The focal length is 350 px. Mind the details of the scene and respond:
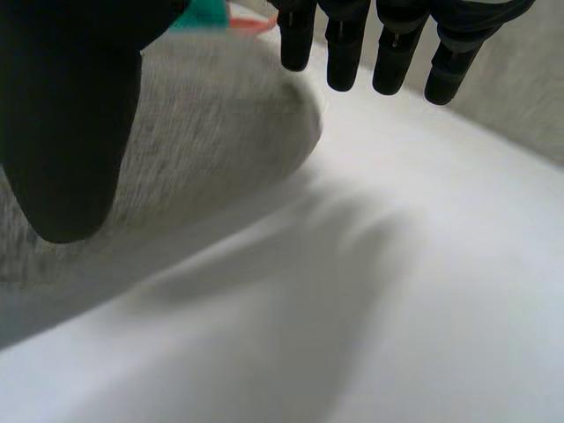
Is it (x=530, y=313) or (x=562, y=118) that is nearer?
(x=530, y=313)

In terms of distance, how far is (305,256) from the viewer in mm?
189

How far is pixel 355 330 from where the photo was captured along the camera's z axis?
0.159 m

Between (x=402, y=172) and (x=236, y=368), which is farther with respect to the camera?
(x=402, y=172)

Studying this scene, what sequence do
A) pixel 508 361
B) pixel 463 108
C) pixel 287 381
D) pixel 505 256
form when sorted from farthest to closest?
pixel 463 108 → pixel 505 256 → pixel 508 361 → pixel 287 381

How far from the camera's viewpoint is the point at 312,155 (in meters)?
0.281

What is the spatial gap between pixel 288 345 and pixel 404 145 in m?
0.274

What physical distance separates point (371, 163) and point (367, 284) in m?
0.143

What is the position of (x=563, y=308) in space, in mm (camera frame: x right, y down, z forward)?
(176, 62, 213)

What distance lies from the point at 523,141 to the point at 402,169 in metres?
0.322

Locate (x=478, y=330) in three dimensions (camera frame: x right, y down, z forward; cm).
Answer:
(10.4, 6.3, 17.8)

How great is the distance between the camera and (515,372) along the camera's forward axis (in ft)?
0.535

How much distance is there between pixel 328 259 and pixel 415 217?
94 mm

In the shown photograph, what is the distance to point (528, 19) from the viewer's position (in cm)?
46.4

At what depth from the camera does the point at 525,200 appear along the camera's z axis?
339 millimetres

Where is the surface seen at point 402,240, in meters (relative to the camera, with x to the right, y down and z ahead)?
(0.079, 0.020, 0.223)

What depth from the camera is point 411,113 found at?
1.551 ft

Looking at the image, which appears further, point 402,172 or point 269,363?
point 402,172

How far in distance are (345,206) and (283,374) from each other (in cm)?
12.7

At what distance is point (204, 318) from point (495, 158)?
16.57 inches

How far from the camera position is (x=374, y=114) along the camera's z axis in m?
0.417

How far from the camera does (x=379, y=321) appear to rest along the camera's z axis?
0.167m

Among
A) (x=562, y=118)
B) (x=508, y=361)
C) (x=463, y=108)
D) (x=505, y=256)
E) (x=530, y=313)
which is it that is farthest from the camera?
(x=463, y=108)
